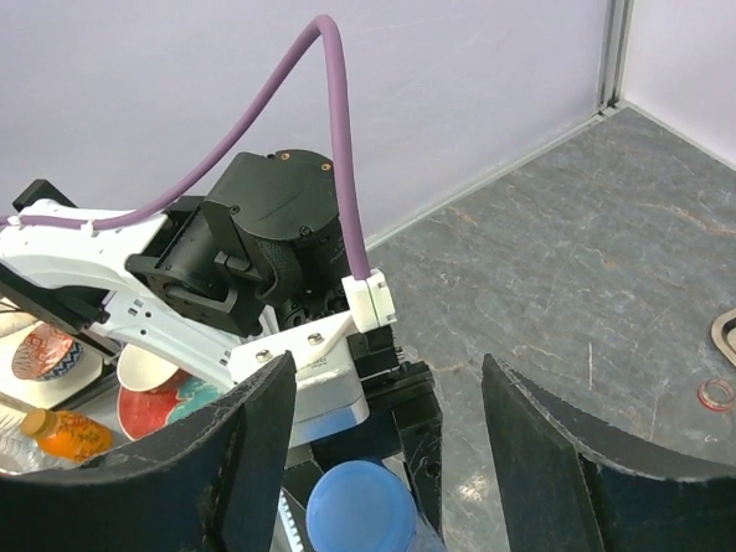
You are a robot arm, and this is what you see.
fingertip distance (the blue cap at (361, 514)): 4.5cm
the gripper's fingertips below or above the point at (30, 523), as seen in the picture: above
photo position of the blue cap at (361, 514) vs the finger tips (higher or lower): lower
